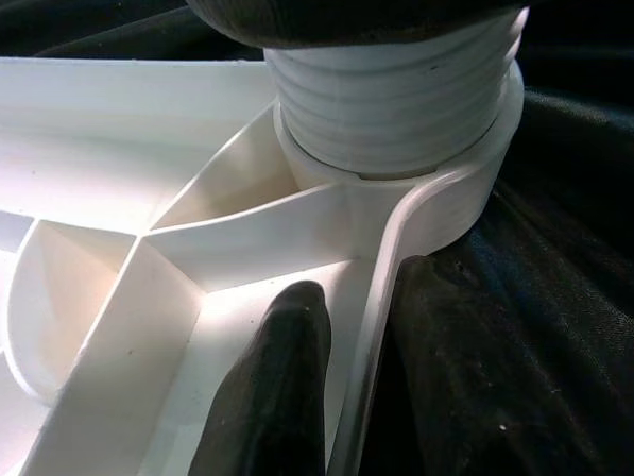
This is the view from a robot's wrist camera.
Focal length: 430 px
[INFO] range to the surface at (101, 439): 4.2in
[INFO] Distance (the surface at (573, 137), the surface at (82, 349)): 5.5in
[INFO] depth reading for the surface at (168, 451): 4.6in
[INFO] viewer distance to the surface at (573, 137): 4.6in
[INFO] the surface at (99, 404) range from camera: 4.3in
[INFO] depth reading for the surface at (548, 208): 4.7in
